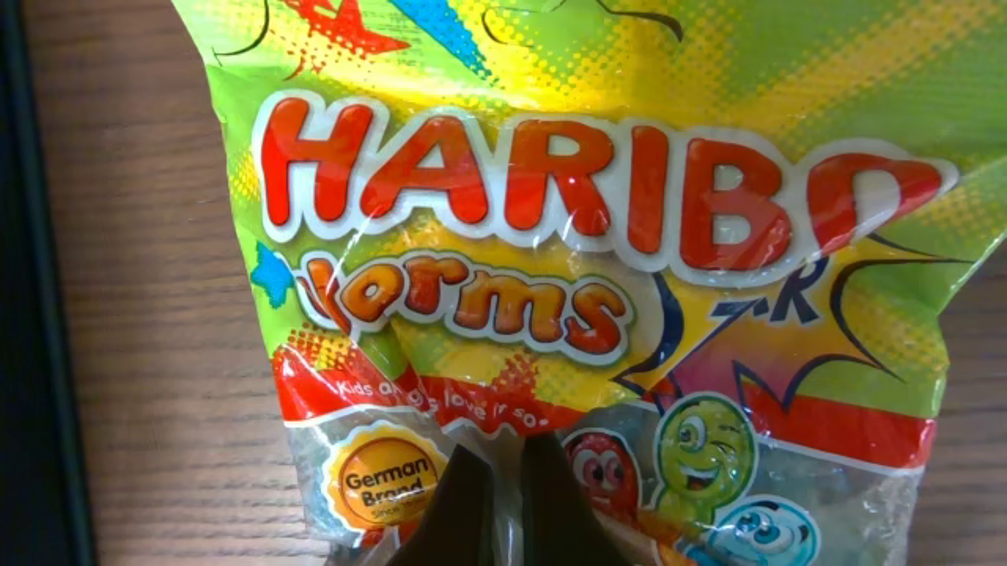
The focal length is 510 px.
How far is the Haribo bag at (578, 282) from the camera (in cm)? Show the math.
Physical size ~ 12.9 cm
Endpoints: (250, 282), (962, 282)
Size in the image = 962 - 250 = 712 px
Depth = focal length * physical size / size in the image = 510 * 12.9 / 712 = 9.2 cm
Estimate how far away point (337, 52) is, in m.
0.091
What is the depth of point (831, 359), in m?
0.090
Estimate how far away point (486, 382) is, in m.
0.087
